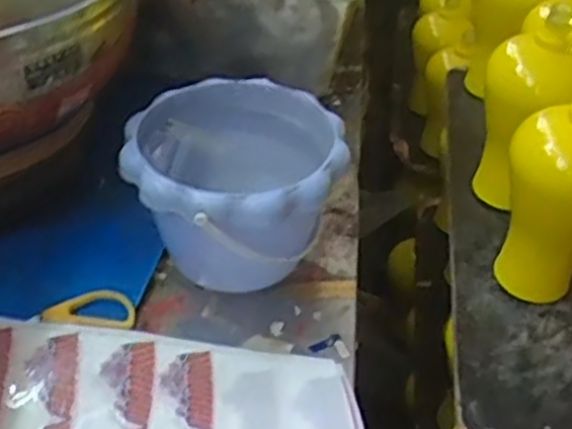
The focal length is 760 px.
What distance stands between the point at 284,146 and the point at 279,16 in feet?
0.561

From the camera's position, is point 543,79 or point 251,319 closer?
point 251,319

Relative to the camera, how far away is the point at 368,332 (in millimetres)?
1185

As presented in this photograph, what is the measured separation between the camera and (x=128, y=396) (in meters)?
0.503

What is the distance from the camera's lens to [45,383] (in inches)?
19.92

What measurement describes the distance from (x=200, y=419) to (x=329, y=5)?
1.291 ft

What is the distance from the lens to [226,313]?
562 millimetres

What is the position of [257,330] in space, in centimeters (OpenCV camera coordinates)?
(-2.1, 8.5, 55.5)

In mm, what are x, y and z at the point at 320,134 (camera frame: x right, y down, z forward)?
(26, -60, 570)

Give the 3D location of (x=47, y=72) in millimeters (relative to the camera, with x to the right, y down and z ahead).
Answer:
(-154, -92, 497)

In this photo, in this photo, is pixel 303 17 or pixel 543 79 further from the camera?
pixel 543 79

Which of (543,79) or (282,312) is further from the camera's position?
(543,79)

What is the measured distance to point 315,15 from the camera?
2.305 ft

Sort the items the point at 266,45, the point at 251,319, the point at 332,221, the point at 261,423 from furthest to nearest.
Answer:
the point at 266,45
the point at 332,221
the point at 251,319
the point at 261,423

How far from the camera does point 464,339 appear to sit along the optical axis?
2.115 feet

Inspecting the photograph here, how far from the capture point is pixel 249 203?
483 millimetres

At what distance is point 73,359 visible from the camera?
517 millimetres

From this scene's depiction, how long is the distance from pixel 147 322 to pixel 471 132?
54.6 cm

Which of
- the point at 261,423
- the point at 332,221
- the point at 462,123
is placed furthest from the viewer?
the point at 462,123

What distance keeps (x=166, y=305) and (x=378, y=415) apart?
61.5 cm

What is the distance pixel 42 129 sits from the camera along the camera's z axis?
1.766 feet

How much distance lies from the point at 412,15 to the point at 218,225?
1350 mm

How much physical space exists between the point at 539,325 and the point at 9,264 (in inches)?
17.64
